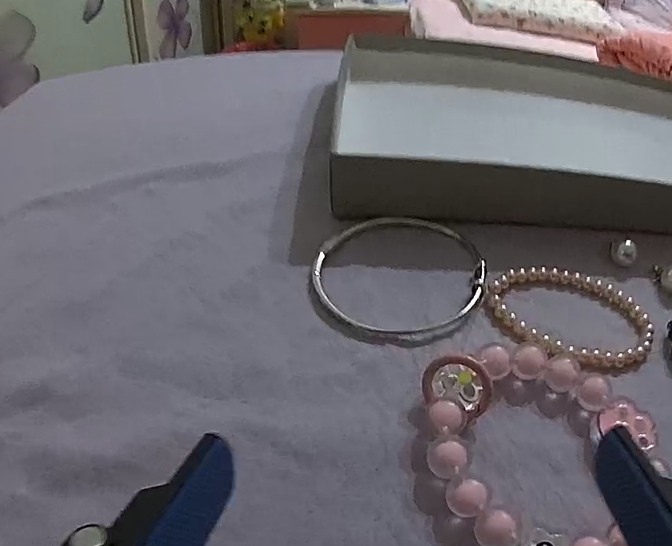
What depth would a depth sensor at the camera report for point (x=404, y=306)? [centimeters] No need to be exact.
18 centimeters
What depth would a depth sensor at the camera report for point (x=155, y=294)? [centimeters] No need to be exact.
19 centimeters
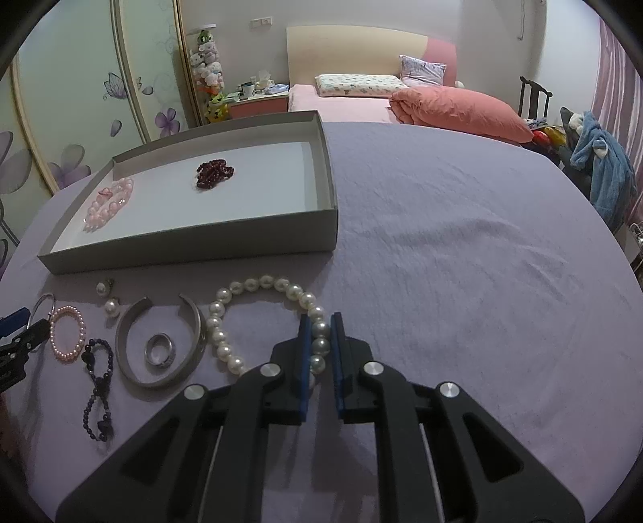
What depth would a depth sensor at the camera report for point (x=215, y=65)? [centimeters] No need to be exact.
134 centimeters
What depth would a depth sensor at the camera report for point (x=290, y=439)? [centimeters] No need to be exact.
9 centimeters
